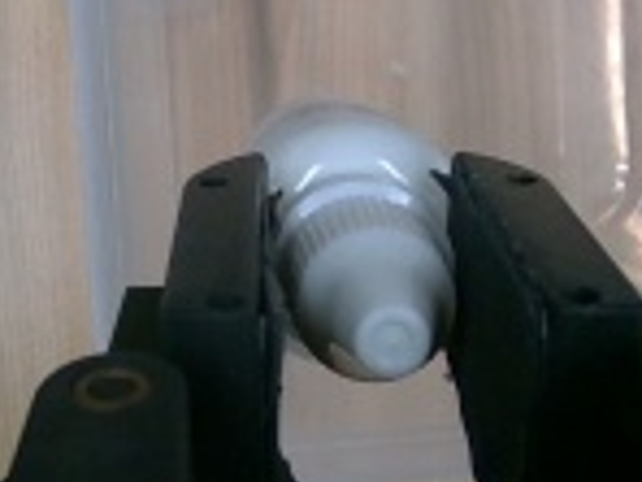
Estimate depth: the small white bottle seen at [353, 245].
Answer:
9.3 centimeters
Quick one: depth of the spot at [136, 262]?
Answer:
28.2 centimeters
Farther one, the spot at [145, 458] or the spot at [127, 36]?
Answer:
The spot at [127, 36]
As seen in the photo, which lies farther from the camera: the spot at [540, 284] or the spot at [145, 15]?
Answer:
The spot at [145, 15]
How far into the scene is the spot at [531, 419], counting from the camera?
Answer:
7.6 centimeters
